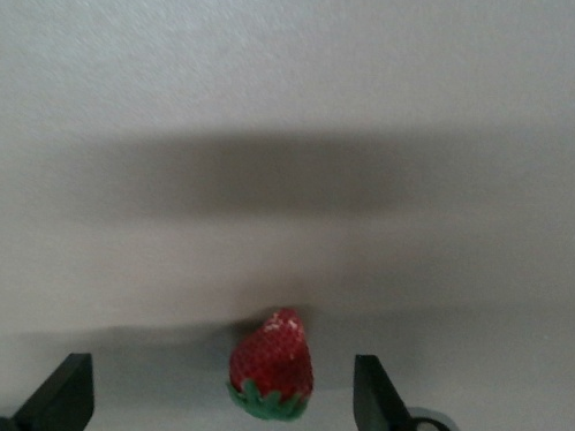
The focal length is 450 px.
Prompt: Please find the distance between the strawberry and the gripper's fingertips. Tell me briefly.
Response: The separation between the fingertips and the strawberry measures 2 centimetres.

